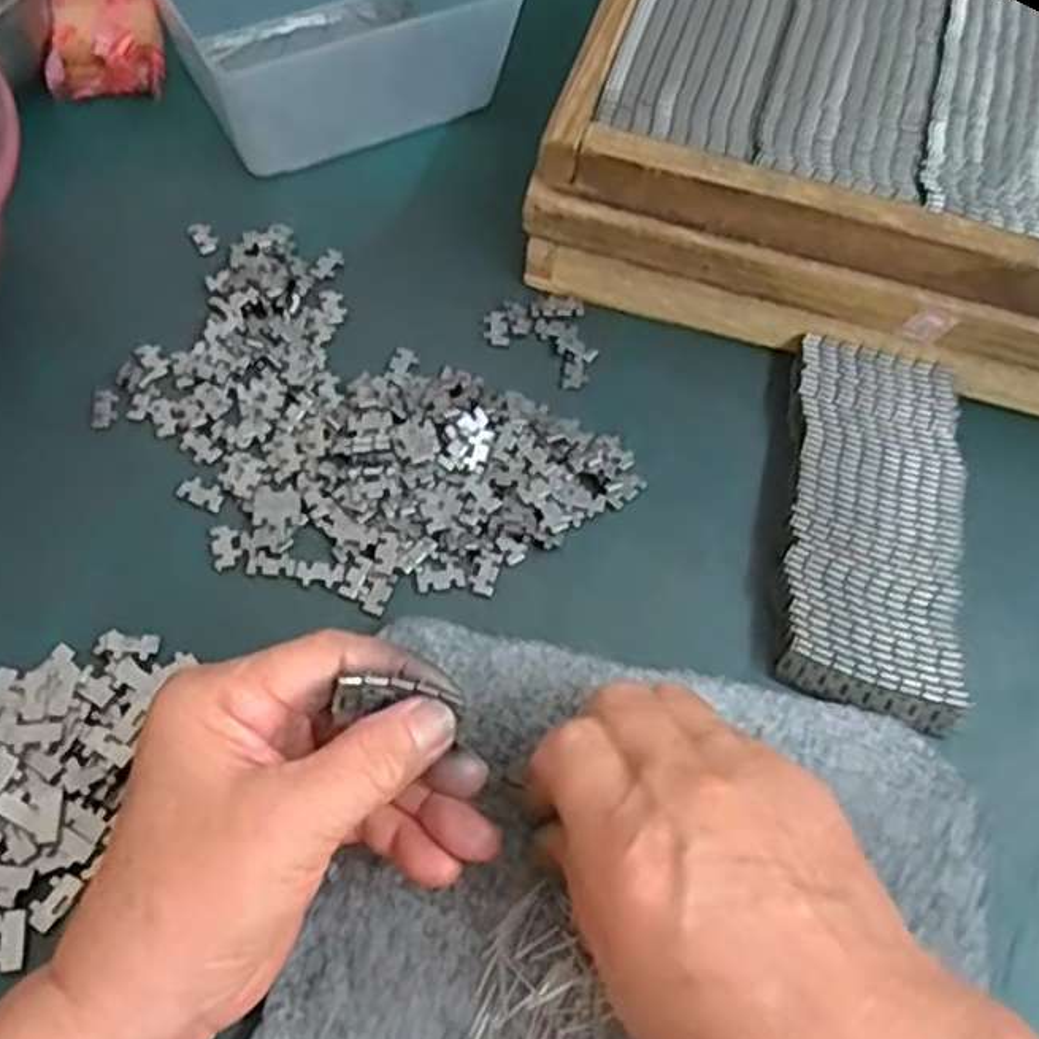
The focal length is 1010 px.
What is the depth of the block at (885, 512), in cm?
39.0
